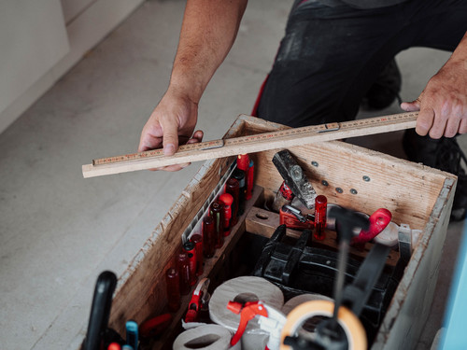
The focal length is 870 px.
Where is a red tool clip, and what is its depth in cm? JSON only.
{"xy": [197, 301], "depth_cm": 130.9}
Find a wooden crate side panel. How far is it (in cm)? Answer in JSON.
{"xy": [163, 246], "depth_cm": 131.3}
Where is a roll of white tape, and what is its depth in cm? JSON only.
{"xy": [303, 301], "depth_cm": 126.1}
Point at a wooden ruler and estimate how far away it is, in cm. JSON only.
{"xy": [250, 143], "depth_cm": 139.6}
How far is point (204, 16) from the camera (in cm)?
156.9
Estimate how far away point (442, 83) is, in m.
1.465
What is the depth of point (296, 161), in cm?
147.8
